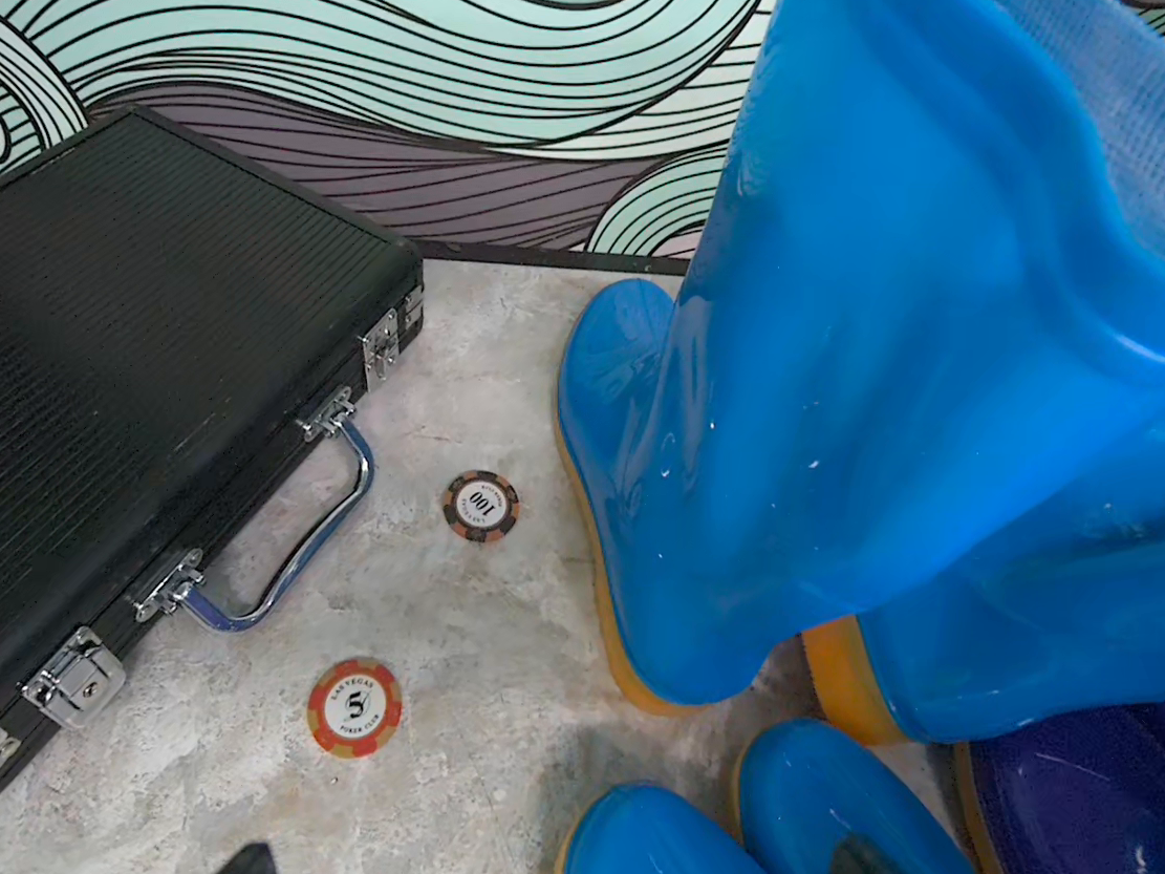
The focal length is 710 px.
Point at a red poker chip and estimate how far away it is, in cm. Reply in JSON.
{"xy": [354, 697], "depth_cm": 31.2}
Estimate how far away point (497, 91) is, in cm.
44.2
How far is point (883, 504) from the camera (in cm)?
17.0
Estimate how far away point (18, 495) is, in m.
0.275
